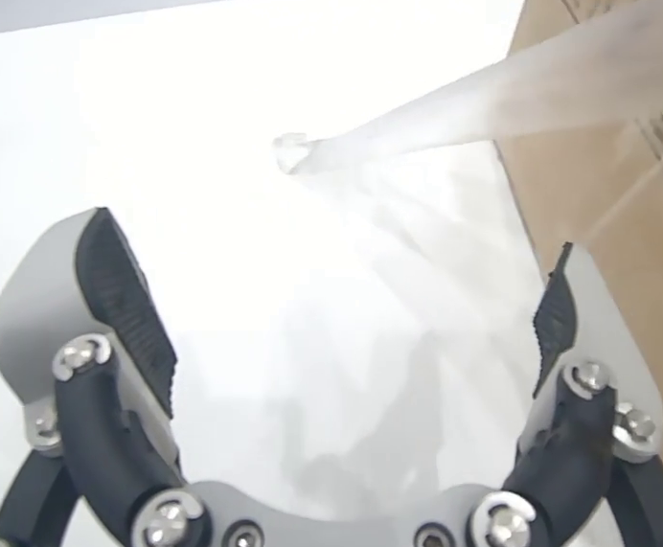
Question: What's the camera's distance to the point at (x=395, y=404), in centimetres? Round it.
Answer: 21

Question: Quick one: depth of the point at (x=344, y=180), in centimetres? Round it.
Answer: 26

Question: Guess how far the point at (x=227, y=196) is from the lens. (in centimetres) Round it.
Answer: 26

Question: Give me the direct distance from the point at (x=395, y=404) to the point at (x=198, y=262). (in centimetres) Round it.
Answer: 12

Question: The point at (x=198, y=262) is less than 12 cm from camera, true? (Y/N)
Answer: N.

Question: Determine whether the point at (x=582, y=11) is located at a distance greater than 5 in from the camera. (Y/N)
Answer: Y.

